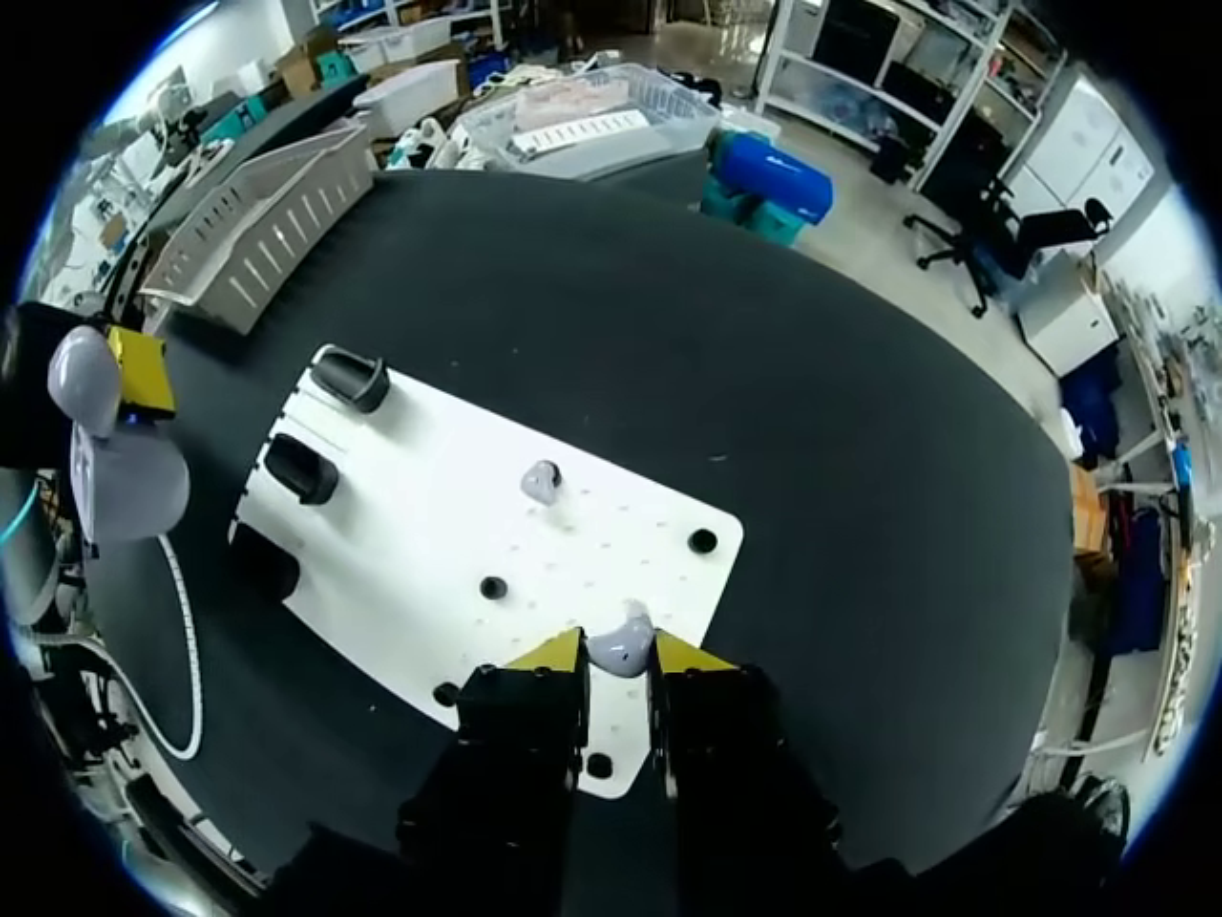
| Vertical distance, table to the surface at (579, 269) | 0 millimetres |
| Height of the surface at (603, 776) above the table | 16 millimetres |
